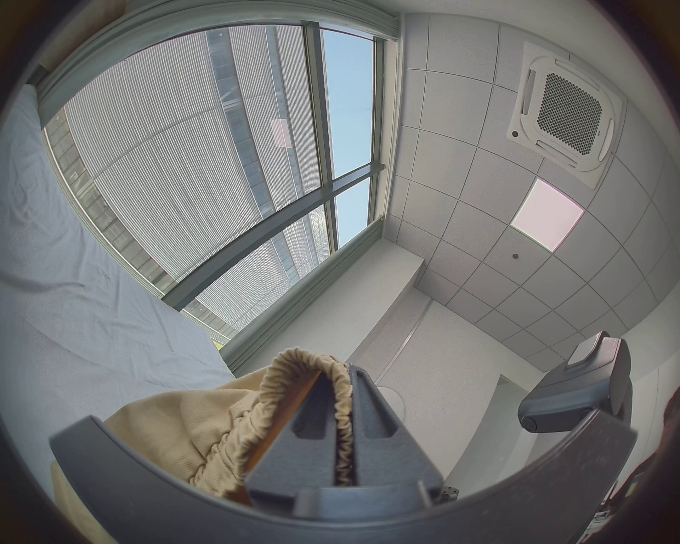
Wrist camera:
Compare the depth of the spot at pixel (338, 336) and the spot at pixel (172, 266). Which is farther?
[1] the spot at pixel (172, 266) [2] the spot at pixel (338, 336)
2
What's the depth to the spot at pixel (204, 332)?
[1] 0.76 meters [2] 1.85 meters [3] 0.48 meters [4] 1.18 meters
4
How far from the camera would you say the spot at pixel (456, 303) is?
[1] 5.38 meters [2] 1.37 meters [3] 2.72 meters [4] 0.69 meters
3
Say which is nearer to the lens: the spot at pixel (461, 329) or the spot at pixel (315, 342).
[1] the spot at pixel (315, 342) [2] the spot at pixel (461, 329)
1
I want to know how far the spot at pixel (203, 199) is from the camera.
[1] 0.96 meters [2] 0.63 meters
1
